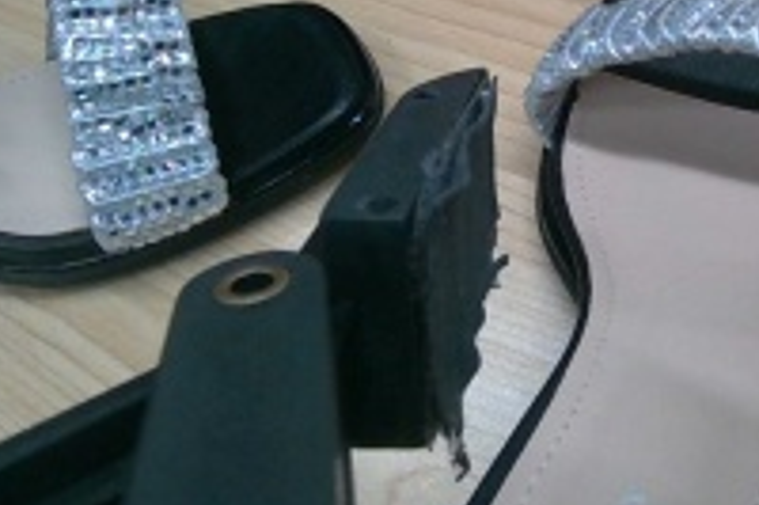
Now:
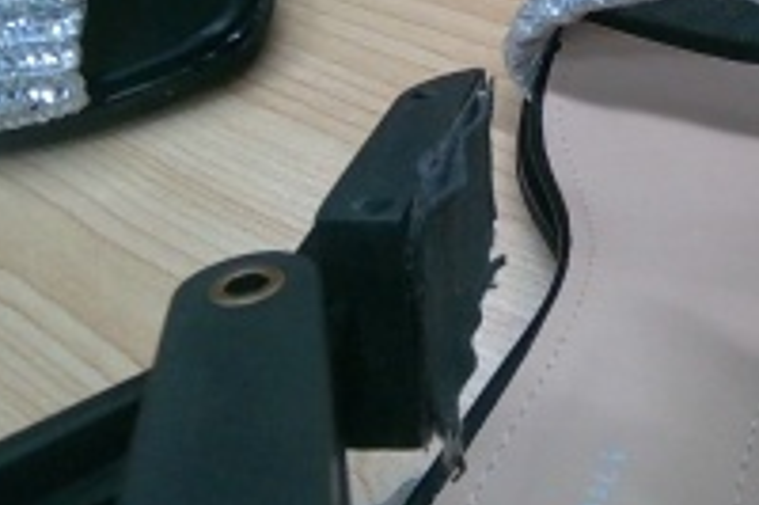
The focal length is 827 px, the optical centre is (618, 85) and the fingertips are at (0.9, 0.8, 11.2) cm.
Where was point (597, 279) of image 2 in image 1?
[617, 324]
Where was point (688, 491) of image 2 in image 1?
out of view
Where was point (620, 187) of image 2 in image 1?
[636, 234]
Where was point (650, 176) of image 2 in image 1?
[665, 224]
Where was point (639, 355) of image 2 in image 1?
[657, 399]
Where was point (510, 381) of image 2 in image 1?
[537, 425]
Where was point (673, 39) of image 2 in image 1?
[686, 89]
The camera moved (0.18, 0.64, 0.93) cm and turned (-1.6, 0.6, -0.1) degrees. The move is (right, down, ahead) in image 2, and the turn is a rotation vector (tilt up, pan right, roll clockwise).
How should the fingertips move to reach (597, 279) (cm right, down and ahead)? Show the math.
In image 1: (617, 324)
Lens distortion: small
Without the rotation = (617, 324) rotated by (1.6, -0.6, 0.1) degrees = (608, 299)
Disparity in y = 299 - 279 = 20 px
Pixels from centre = 299 - 85 = 214 px
Depth = (focal length * move down - pixels from centre * move ahead) / disparity = (827 * 0.64 - 214 * 0.93) / 20 = (529.28 - 199.02) / 20 = 330.26 / 20 = 16.5 cm
Right of the camera = (x - centre x) * depth / focal length = (597 - 618) * 16.5 / 827 = -0.4 cm
Down from the camera = (y - centre y) * depth / focal length = (279 - 85) * 16.5 / 827 = 3.9 cm
From the fingertips = (right, down, depth) - fingertips = (-0.4, 3.9, 16.5) - (0.9, 0.8, 11.2) = (-1.3, 3.1, 5.3) cm
Between the fingers? no
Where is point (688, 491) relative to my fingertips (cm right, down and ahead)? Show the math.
In image 1: out of view, so can't triangulate
Depth by eye ≈ 12.7 cm
Right of the camera = (x - centre x) * depth / focal length = (688 - 618) * 12.7 / 827 = 1.1 cm
Down from the camera = (y - centre y) * depth / focal length = (491 - 85) * 12.7 / 827 = 6.2 cm
From the fingertips = (right, down, depth) - fingertips = (1.1, 6.2, 12.7) - (0.9, 0.8, 11.2) = (0.2, 5.4, 1.5) cm
Between the fingers? no
